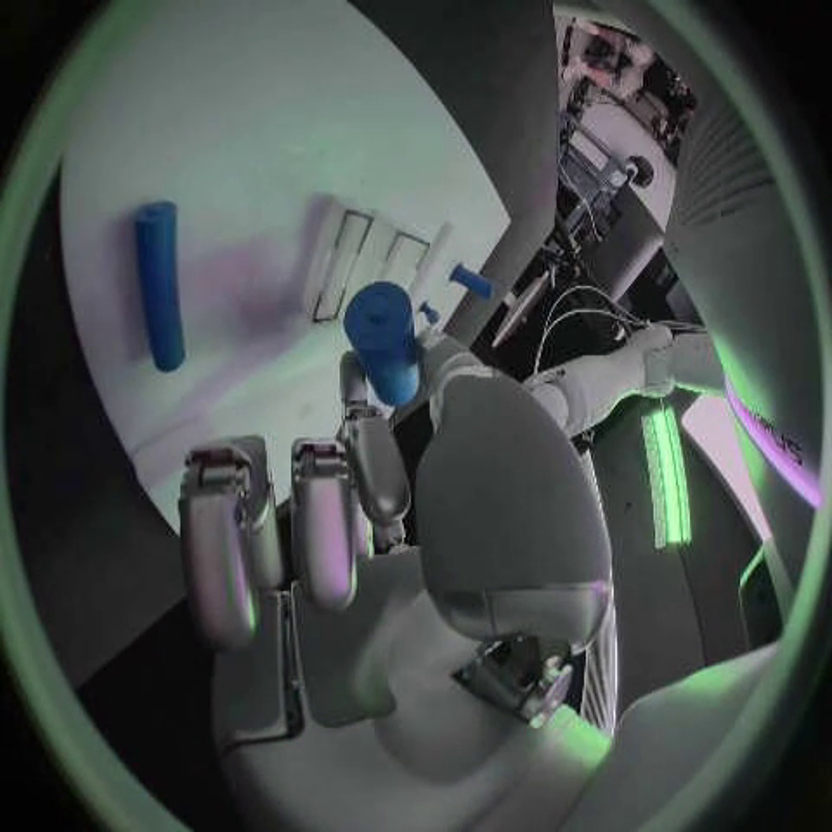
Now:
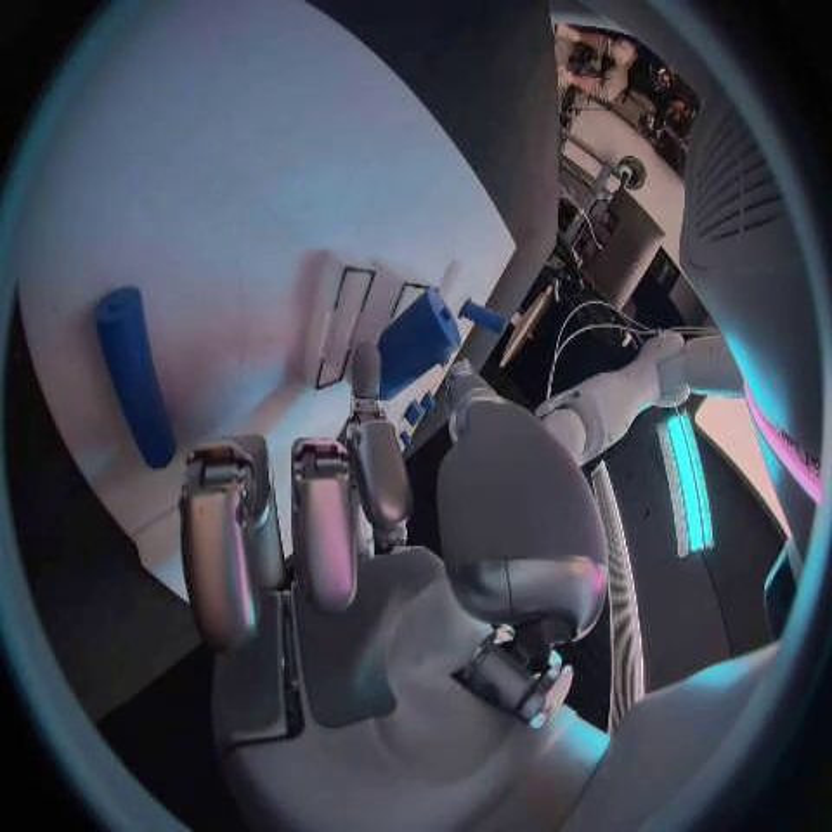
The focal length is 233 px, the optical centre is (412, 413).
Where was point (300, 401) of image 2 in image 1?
[299, 332]
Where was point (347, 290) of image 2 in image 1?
[347, 231]
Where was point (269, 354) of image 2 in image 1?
[274, 282]
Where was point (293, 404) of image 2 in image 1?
[291, 336]
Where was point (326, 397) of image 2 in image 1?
[323, 332]
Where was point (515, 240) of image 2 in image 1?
[510, 214]
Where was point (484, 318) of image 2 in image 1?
[476, 284]
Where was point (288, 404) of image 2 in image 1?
[287, 335]
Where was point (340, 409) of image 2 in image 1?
[333, 351]
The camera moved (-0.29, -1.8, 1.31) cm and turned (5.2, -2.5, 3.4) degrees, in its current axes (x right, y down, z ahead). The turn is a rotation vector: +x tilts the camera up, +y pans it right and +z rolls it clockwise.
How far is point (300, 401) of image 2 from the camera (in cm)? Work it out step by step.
In image 1: (299, 332)
Lens distortion: too large to triangulate
Depth by eye ~ 12.8 cm
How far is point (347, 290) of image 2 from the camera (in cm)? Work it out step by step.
In image 1: (347, 231)
Lens distortion: too large to triangulate
Depth by eye ~ 9.3 cm
